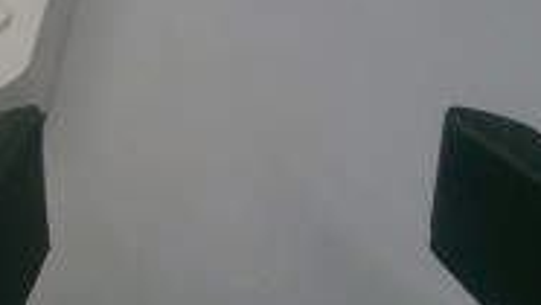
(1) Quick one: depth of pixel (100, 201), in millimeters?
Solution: 182 mm
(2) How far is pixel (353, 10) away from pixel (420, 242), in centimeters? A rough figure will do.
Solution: 11 cm
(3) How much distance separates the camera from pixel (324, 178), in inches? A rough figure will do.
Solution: 8 in
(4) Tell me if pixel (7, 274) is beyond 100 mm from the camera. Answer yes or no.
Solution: No
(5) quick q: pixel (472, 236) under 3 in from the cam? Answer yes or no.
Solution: No
